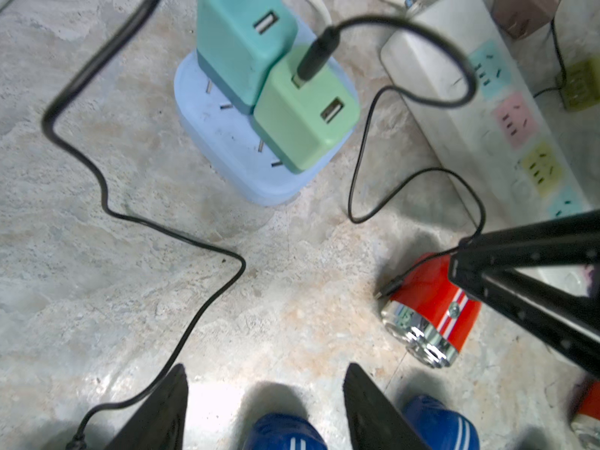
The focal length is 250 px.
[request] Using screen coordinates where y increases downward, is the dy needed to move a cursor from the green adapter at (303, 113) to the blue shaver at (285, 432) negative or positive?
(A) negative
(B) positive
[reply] (B) positive
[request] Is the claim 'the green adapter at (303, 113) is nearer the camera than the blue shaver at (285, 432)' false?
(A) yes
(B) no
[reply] (B) no
